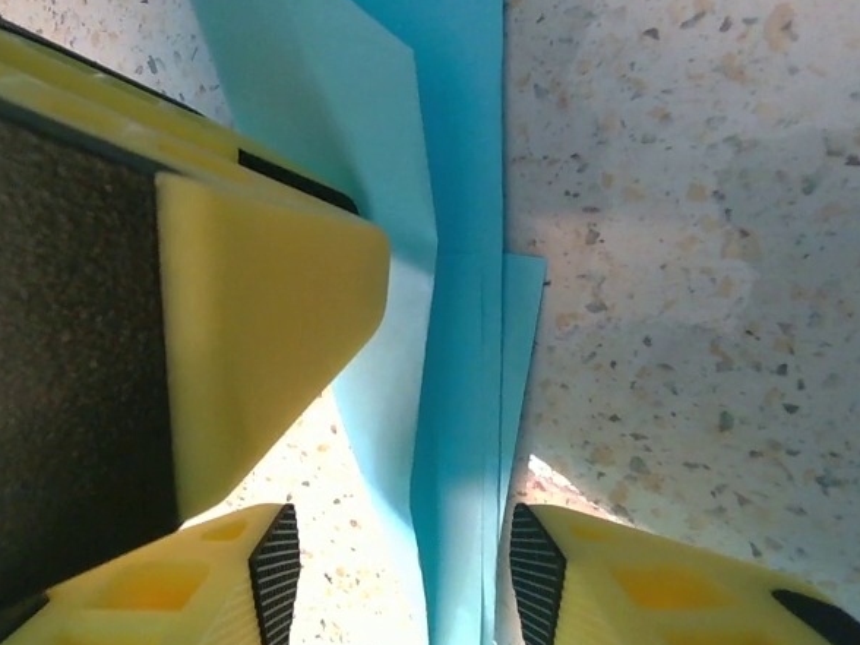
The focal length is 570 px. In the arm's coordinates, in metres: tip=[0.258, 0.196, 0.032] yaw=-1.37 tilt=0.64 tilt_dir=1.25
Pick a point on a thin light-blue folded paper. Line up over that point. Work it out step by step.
Thin light-blue folded paper: at (454, 255)
Going straight down, the gripper lands at: (473, 475)
Gap right in the image ≈ -0.003 m
Gap up in the image ≈ 0.044 m
Image right, in the arm's axes = (cos(yaw), sin(yaw)) = (cos(-1.37), sin(-1.37)) = (0.199, -0.980)
Image up, in the arm's axes = (-sin(yaw), cos(yaw)) = (0.980, 0.199)
Move = gap right * image right + gap up * image up = -0.003 * (0.199, -0.980) + 0.044 * (0.980, 0.199) = (0.043, 0.012) m
New position = tip + move = (0.258, 0.196) + (0.043, 0.012) = (0.301, 0.208) m
Distance to move = sqrt(0.043^2 + 0.012^2) = 0.045 m
Lined up to begin with (within 0.02 m)? 0.045 >= 0.02, so no
